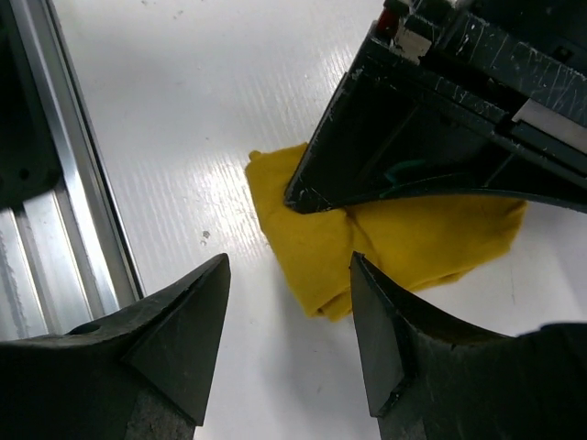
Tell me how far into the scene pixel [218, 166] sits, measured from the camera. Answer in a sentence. From where the picture was taken, pixel [218, 166] is about 20.5 cm away.
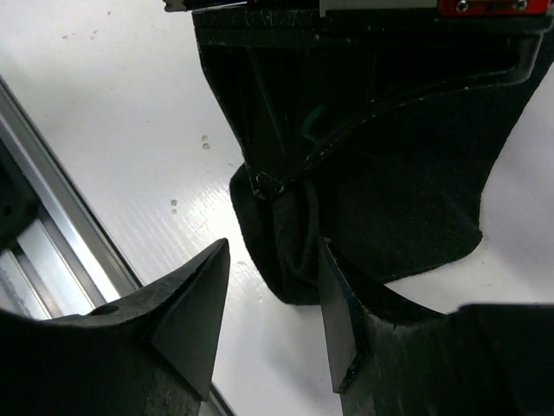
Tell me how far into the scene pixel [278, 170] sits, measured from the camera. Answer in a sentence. From where the picture was taken, pixel [278, 170] is about 15.1 cm away.
